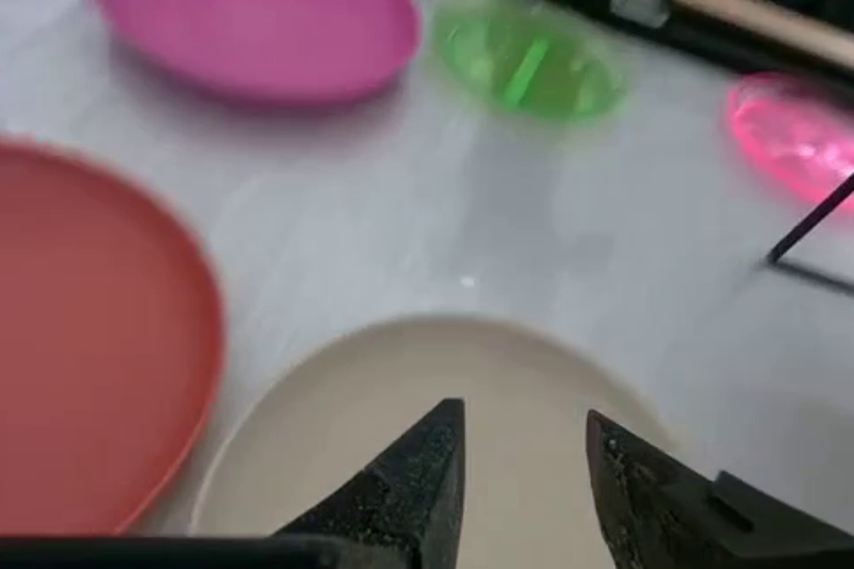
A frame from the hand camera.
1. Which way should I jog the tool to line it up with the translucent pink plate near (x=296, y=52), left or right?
That's left.
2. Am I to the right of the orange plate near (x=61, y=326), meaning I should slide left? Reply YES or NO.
YES
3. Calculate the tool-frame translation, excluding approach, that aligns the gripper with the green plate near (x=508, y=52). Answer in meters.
Move the gripper 0.023 meters right and 0.094 meters up.
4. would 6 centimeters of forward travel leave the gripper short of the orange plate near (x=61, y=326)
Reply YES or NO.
YES
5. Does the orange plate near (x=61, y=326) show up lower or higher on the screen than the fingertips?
In the image, the orange plate near (x=61, y=326) appears higher than the fingertips.
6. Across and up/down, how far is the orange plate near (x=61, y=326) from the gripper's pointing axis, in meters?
Go 0.173 meters left and 0.027 meters down.
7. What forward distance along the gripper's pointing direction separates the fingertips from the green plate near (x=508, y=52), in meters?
Approx. 0.379 meters.
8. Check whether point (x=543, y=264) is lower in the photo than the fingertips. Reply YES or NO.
NO.
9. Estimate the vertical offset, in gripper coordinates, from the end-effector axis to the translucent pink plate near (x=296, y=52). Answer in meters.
Shift 0.089 meters up.
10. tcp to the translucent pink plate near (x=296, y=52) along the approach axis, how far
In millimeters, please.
304 millimeters in the pointing direction.
